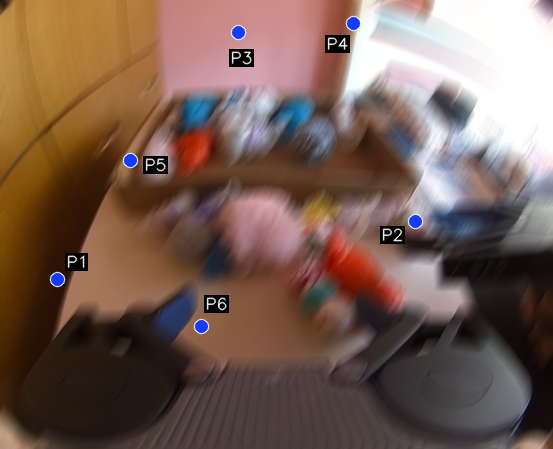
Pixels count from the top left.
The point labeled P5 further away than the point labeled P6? Yep.
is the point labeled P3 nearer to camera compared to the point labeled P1 Nope.
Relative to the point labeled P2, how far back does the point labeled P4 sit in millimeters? 397
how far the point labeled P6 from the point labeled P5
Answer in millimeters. 188
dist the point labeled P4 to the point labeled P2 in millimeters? 802
